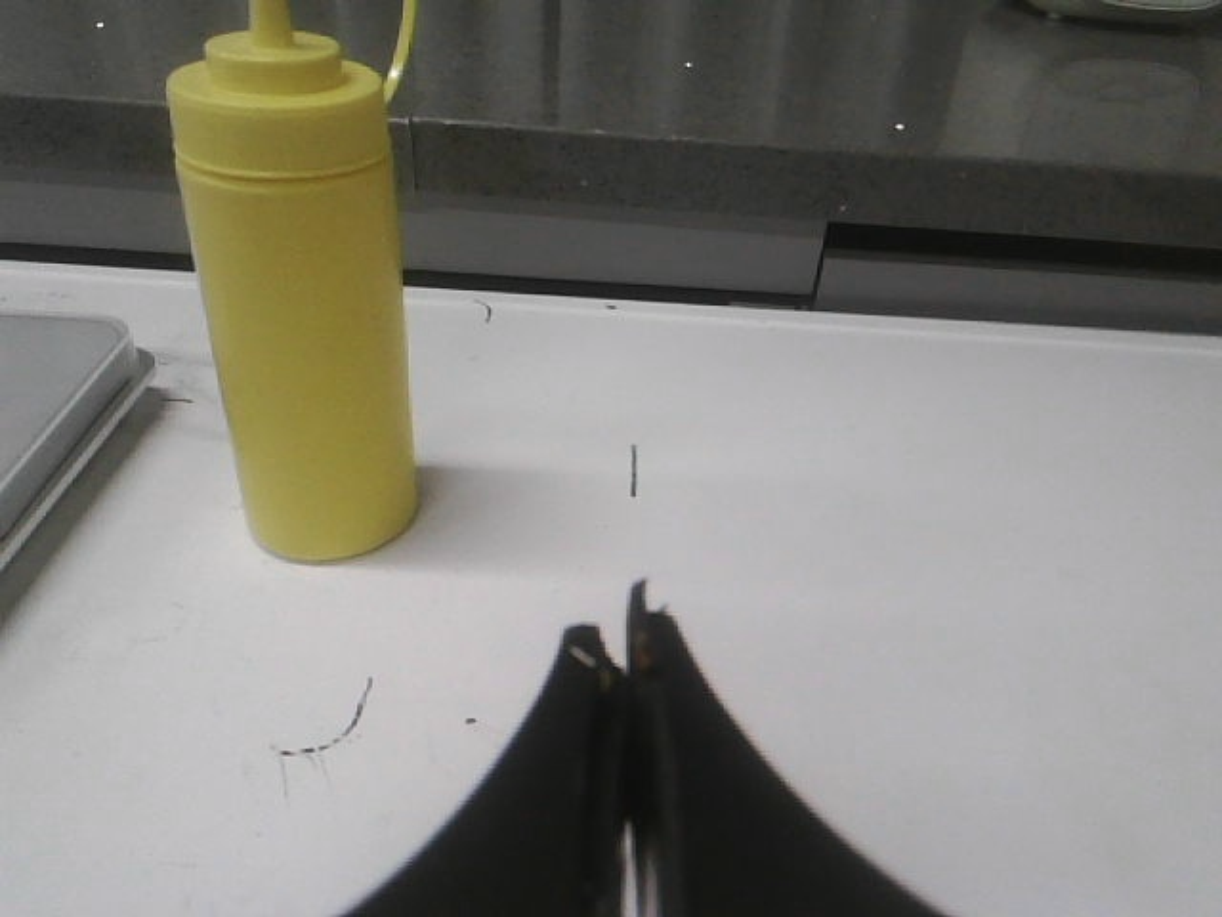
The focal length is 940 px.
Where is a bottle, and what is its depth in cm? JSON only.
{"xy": [308, 308], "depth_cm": 28.6}
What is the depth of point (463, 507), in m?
0.375
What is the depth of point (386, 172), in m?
0.288
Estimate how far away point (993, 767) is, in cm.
28.6
